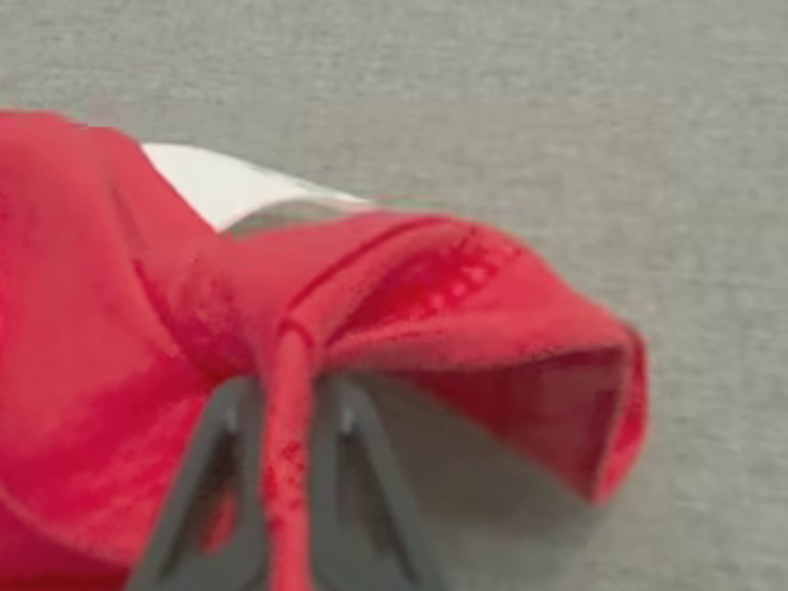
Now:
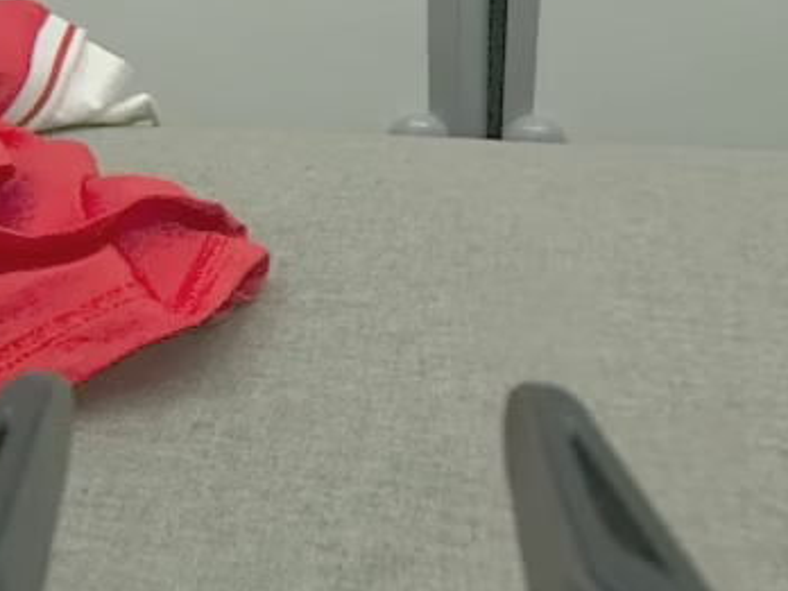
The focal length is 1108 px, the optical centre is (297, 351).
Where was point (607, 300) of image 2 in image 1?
[251, 32]
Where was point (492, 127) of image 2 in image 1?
out of view
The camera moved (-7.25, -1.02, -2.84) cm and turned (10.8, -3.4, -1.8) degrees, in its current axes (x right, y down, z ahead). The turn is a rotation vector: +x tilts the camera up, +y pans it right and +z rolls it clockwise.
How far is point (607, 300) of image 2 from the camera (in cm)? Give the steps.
Match in image 1: (251, 32)
Lens distortion: small
With the camera's turn undone = (251, 32) rotated by (-10.8, 3.4, 1.8) degrees = (324, 249)
Shift in x = 324 - 607 = -283 px
Pixels from centre = 324 - 297 = 27 px
Depth = (focal length * move right - pixels from centre * move ahead) / shift = (1108 * (-7.25) - 27 * (-2.84)) / (-283) = (-8033 - (-76.68)) / (-283) = -7956.32 / (-283) = 28.1 cm
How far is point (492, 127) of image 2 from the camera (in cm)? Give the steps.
Match in image 1: out of view, so can't triangulate
Depth: about 68.3 cm
